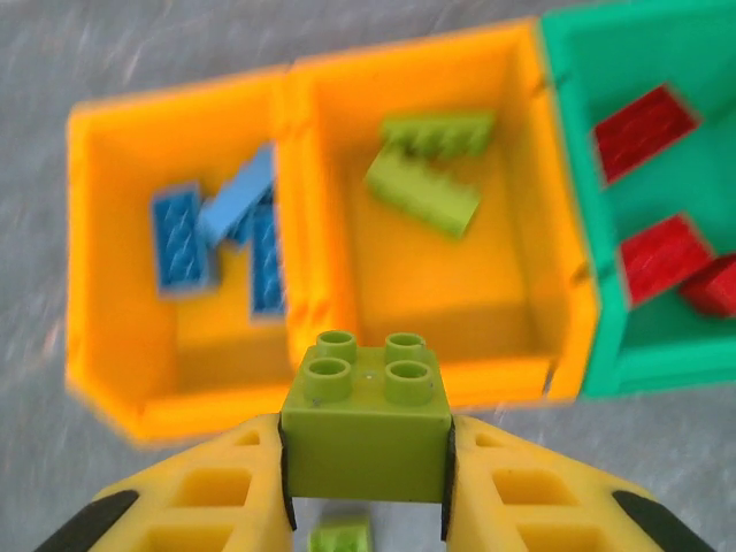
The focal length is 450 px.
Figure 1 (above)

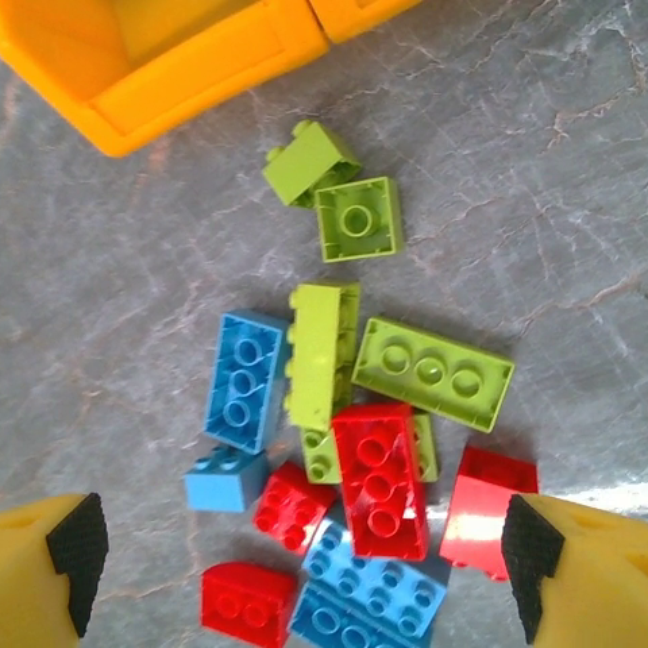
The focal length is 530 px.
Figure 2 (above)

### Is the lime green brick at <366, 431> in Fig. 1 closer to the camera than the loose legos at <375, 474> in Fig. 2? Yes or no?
yes

